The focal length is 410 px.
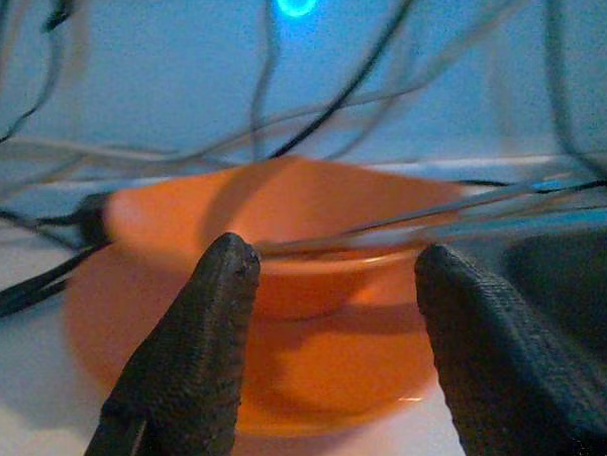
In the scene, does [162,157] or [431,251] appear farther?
[162,157]

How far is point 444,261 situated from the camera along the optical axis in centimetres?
9.1

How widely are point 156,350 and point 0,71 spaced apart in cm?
37.3

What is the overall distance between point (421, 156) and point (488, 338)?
0.366m

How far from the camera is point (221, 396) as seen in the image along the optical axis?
7.0 cm

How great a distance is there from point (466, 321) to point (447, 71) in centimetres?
35.4

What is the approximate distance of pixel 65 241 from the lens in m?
0.330

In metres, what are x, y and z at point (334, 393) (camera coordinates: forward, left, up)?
(0.167, -0.013, -0.068)

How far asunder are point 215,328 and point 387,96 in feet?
1.136

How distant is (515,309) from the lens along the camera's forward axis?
70 millimetres

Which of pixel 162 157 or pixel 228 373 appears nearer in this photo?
pixel 228 373

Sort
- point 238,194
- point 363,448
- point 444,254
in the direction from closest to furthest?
1. point 444,254
2. point 363,448
3. point 238,194

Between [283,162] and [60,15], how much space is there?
17.9 centimetres

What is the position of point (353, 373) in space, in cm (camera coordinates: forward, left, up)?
(17.9, -2.2, -6.4)

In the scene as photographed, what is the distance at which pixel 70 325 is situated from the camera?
0.210 m

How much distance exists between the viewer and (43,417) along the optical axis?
171mm

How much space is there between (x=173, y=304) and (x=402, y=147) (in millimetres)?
362

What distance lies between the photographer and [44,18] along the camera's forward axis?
0.315 m

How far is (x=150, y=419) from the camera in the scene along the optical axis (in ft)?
0.183

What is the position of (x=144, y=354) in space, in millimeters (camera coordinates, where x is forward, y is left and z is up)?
(66, 26, -20)

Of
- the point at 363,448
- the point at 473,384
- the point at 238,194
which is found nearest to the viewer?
the point at 473,384

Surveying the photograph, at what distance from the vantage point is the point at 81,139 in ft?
1.178

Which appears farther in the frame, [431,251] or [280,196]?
[280,196]
